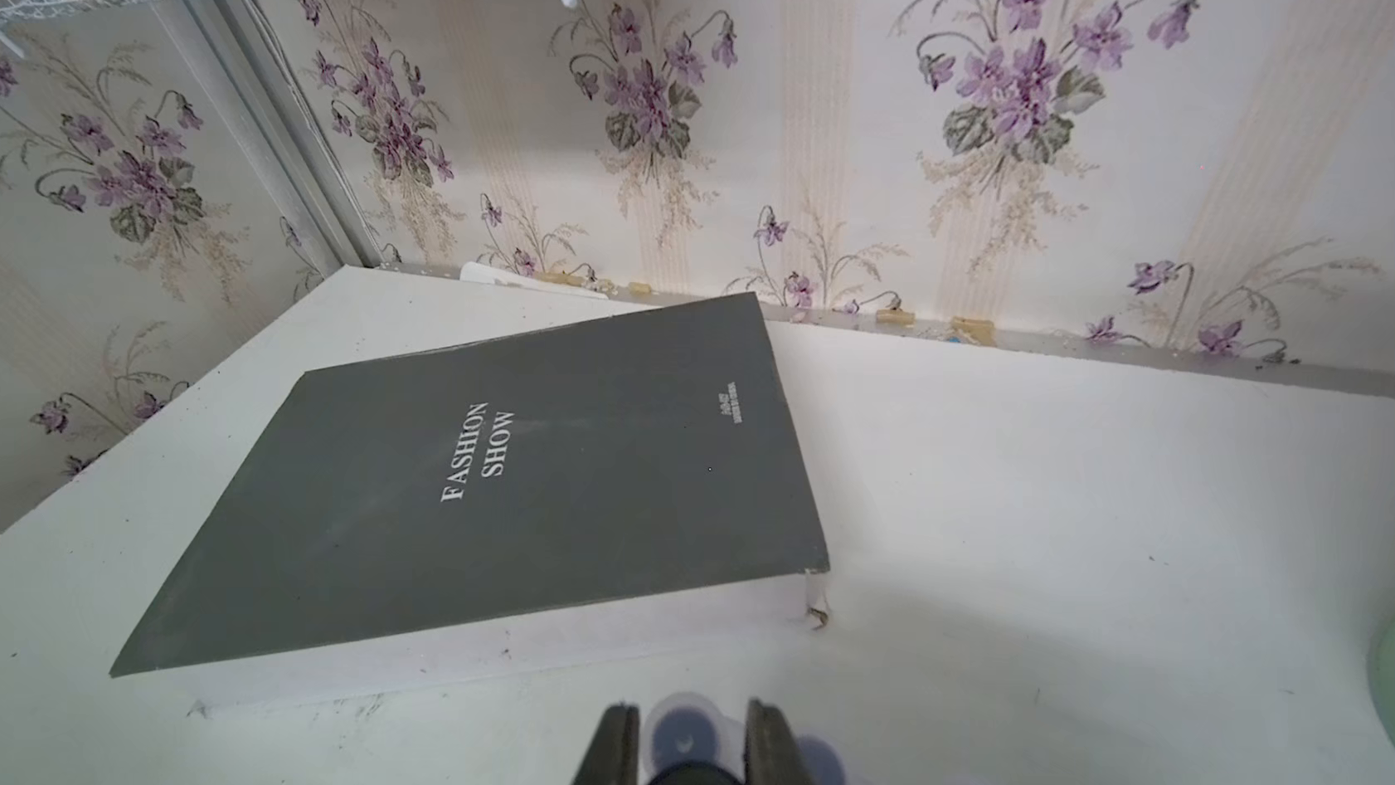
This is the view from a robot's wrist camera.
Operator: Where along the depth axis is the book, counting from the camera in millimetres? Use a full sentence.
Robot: The range from the camera to the book is 235 millimeters.
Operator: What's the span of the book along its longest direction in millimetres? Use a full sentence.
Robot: The actual length of the book is close to 268 millimeters.
